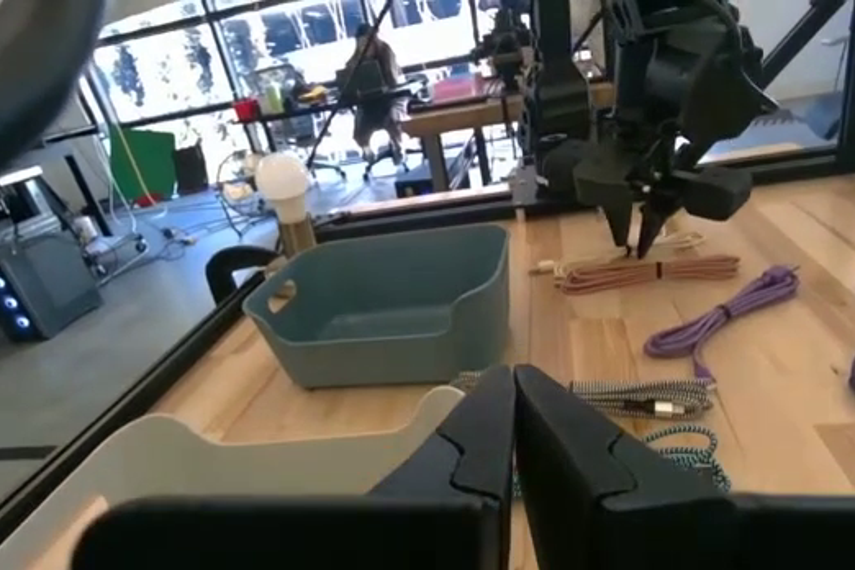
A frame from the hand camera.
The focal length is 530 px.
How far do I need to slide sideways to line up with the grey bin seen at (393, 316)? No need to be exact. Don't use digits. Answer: Left: three inches
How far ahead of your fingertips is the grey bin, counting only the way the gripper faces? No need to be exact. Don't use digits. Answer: Fifteen inches
